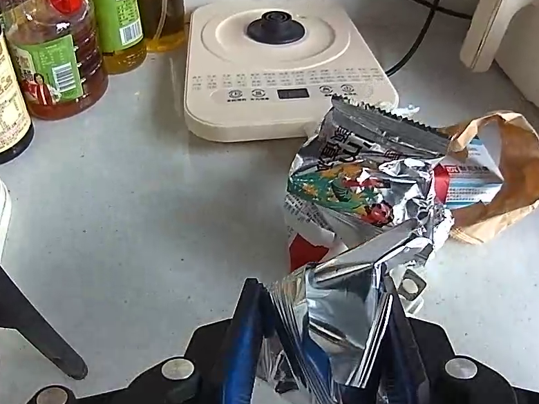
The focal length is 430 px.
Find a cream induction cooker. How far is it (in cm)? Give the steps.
Location: (282, 65)
Edge pixels: (184, 72), (381, 67)
Size in the image = √((381 − 184)² + (72 − 67)²) = 197 px
True size ≈ 17.1 cm
Distance = focal length × true size / size in the image = 430 × 17.1 / 197 = 37.3 cm
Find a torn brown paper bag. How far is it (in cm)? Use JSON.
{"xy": [516, 170], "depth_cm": 26.7}
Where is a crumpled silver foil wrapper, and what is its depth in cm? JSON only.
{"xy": [352, 349], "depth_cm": 9.8}
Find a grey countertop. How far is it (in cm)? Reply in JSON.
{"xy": [124, 239], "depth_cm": 25.1}
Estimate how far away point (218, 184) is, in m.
0.291
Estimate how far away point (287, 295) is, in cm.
10.9
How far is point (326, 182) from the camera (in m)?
0.216
